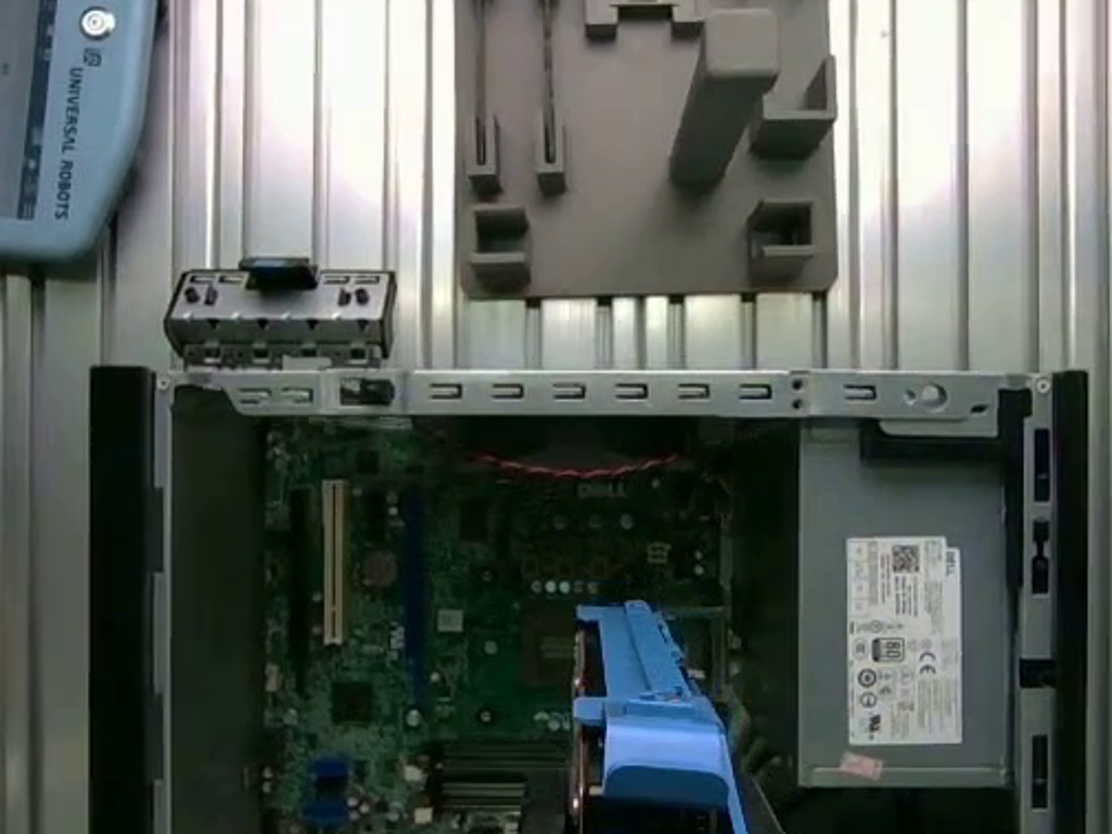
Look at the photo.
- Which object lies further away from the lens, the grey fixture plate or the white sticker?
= grey fixture plate
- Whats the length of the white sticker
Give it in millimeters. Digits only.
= 78
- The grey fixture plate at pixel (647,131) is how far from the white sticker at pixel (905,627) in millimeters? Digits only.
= 302
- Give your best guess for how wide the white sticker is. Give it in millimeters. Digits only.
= 43
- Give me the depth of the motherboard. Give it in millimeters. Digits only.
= 465
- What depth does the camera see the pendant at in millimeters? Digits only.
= 455
